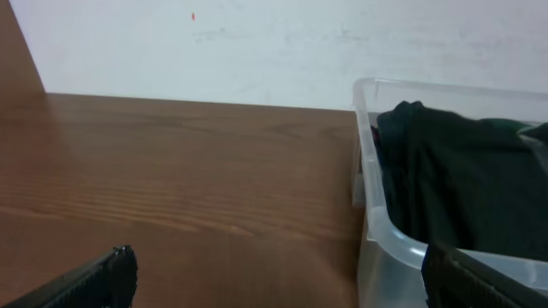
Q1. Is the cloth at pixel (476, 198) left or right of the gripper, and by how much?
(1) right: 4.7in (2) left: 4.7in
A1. 1

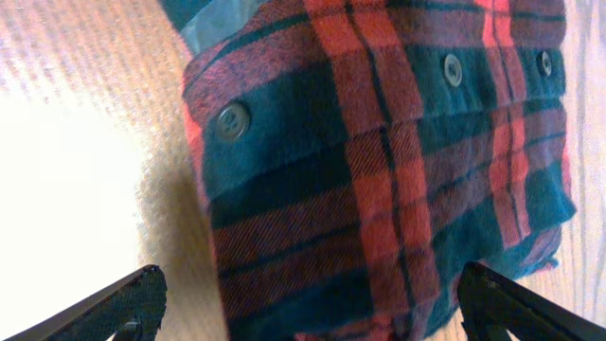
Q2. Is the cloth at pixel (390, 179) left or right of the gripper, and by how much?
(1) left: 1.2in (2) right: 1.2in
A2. 2

